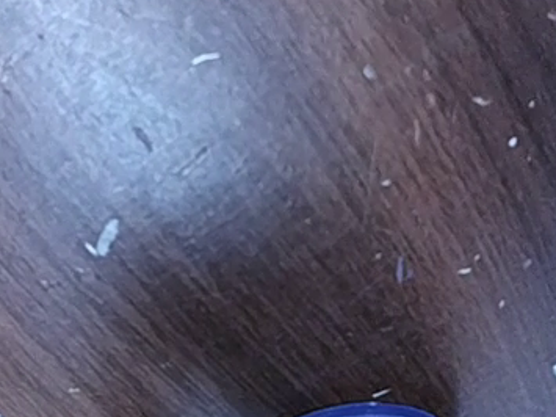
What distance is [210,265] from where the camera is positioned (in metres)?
0.084

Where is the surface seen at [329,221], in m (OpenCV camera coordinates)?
(0.008, 0.002, 0.081)

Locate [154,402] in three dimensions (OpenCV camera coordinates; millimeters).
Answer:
(-23, 37, 95)

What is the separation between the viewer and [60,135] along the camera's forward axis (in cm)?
7.8

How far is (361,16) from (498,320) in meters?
0.055

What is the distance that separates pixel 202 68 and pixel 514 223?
5.4 centimetres

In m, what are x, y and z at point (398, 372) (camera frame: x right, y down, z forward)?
(0.021, 0.029, 0.090)

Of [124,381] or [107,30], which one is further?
[124,381]

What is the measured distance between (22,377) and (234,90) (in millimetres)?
71

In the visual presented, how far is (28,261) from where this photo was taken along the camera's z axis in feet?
0.283

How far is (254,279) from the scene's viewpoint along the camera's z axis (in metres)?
0.085

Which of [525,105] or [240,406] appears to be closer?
[525,105]

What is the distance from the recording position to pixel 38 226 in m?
0.084

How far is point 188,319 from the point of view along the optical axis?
0.088 metres

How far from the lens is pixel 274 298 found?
86mm

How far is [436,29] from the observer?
70mm

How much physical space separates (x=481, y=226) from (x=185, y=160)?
0.047m

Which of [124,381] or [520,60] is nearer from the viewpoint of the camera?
[520,60]

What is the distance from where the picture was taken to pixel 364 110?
0.075 meters

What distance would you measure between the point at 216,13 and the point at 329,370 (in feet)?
0.202

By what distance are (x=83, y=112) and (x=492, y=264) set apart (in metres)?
0.069
